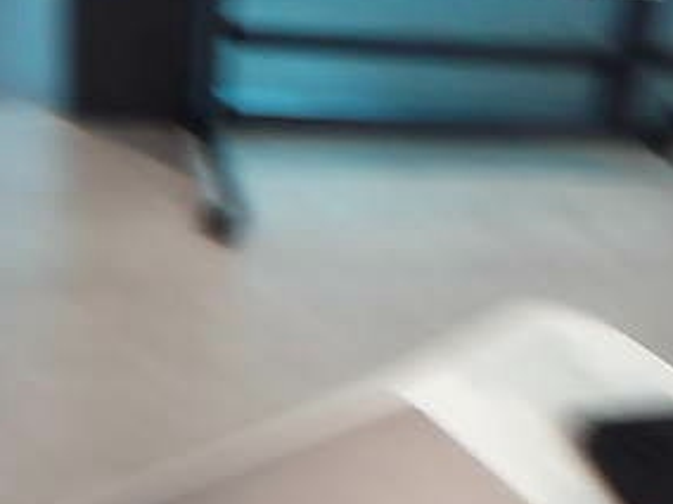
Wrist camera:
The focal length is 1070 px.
> Is the spot at pixel (138, 143) nearer to the point the photo was taken from than the spot at pixel (24, 256)? Return JSON.
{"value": false}
> From the camera's point of view, which is nearer: the spot at pixel (131, 256) or the spot at pixel (375, 164)? Return JSON.
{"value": "spot at pixel (131, 256)"}
> Depth of the spot at pixel (43, 136) from the viewer, in m? Return JSON.
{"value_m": 2.36}
> What distance separates the spot at pixel (24, 256) from the spot at pixel (347, 195), in m? Return JSON.
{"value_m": 0.72}
> Tell me the distance from the camera to the spot at pixel (347, 195). [m] Return JSON.
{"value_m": 2.34}
> Less than 1 m from the camera: is that where the spot at pixel (579, 8) is? Return JSON.
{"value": false}
